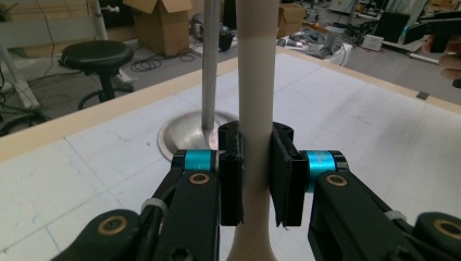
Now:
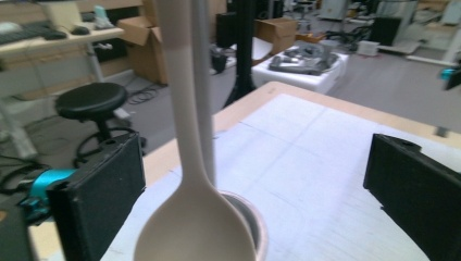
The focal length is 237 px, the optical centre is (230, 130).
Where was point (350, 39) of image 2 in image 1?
[356, 33]
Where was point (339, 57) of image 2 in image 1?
[343, 45]
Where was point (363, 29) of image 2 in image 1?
[370, 24]
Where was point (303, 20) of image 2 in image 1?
[312, 9]
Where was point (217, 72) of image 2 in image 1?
[222, 50]
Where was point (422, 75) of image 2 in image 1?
[422, 73]
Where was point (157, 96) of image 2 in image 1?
[160, 66]
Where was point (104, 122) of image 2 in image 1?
[109, 79]
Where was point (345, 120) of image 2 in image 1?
[336, 76]
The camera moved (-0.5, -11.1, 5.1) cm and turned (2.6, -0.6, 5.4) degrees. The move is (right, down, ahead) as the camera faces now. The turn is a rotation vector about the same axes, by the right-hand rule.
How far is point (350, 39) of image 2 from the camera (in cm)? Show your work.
In image 1: (356, 33)
Lens distortion: small
Without the rotation = (356, 33) rotated by (-2.6, 0.6, -5.4) degrees = (348, 34)
Parallax in y = 34 - 39 = -5 px, too small to triangulate
Depth ~ 342.0 cm
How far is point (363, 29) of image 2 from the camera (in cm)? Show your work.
In image 1: (370, 24)
Lens distortion: small
Without the rotation = (370, 24) rotated by (-2.6, 0.6, -5.4) degrees = (361, 24)
Parallax in y = 24 - 29 = -5 px, too small to triangulate
Depth ~ 344.1 cm
